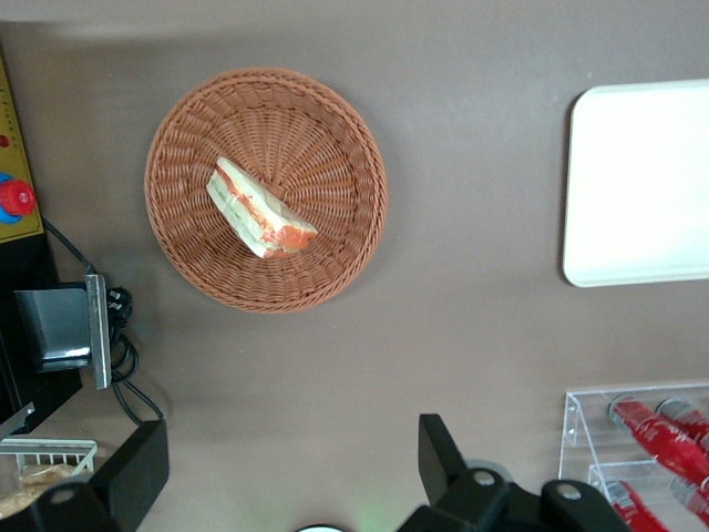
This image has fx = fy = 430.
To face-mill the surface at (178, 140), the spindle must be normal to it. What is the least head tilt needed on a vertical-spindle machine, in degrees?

59

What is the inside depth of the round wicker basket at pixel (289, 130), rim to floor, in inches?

1.8

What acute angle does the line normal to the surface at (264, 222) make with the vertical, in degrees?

21

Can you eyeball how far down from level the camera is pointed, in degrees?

78

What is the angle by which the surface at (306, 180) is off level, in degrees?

0

